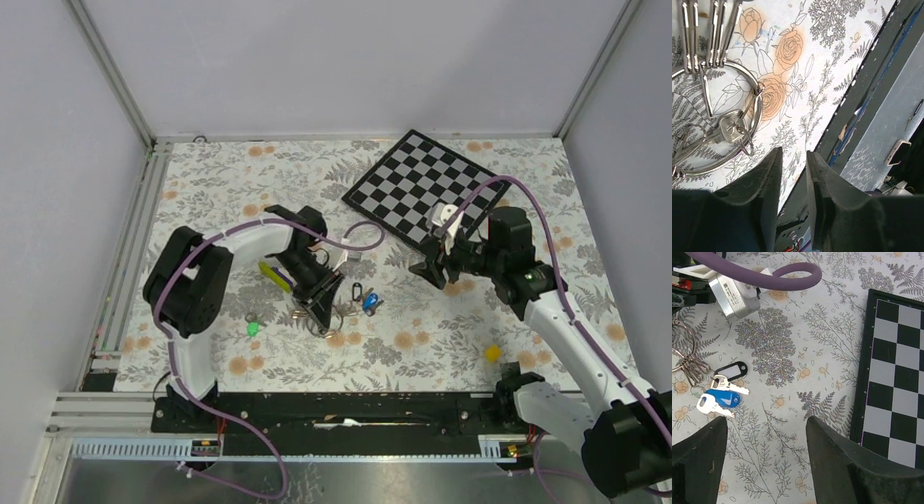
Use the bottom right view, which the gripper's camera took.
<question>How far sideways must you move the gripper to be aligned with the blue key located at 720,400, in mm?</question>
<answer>Left: 61 millimetres.</answer>
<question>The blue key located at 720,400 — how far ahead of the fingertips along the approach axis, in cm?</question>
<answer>About 11.4 centimetres.</answer>
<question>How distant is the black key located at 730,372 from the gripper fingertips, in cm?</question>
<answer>About 20.7 centimetres.</answer>
